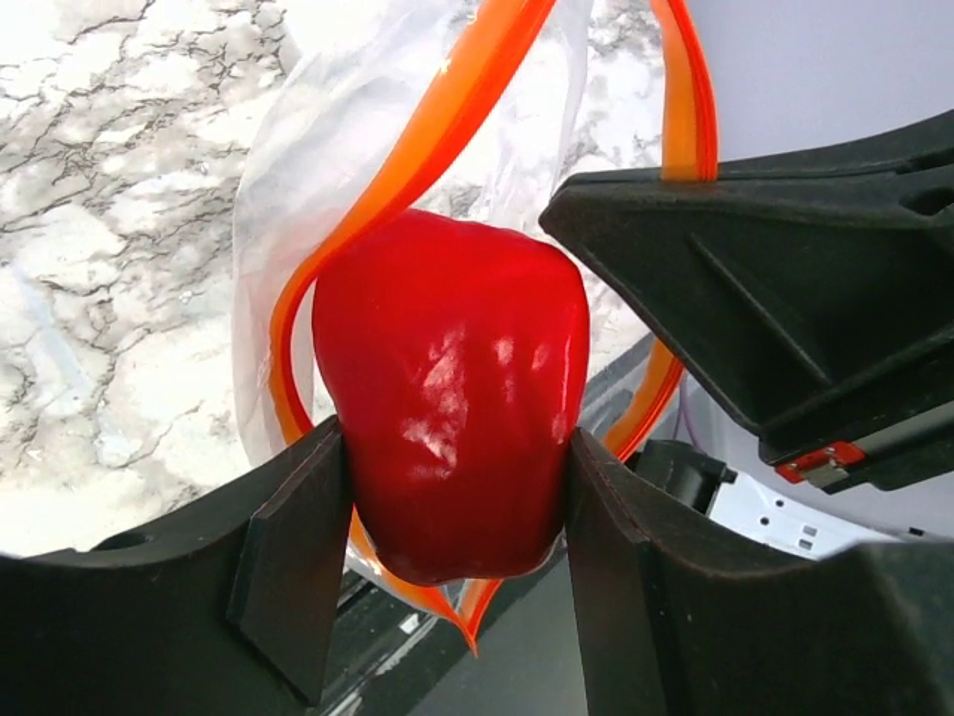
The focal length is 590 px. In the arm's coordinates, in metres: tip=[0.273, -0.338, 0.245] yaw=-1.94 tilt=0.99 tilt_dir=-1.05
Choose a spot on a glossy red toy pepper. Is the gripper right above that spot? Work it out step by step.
Glossy red toy pepper: at (447, 391)
Spot straight below the gripper: (456, 438)
Gap right in the image ≈ -0.015 m
Gap up in the image ≈ 0.016 m
Image right, in the arm's axes = (cos(yaw), sin(yaw)) = (cos(-1.94), sin(-1.94)) = (-0.361, -0.933)
Image up, in the arm's axes = (-sin(yaw), cos(yaw)) = (0.933, -0.361)
Move = gap right · image right + gap up · image up = -0.015 · (-0.361, -0.933) + 0.016 · (0.933, -0.361) = (0.020, 0.008) m
New position = tip + move = (0.273, -0.338) + (0.020, 0.008) = (0.293, -0.330) m
Length of the move = √(0.020² + 0.008²) = 0.022 m
Lined up (within 0.02 m)? 0.022 ≥ 0.02, so no
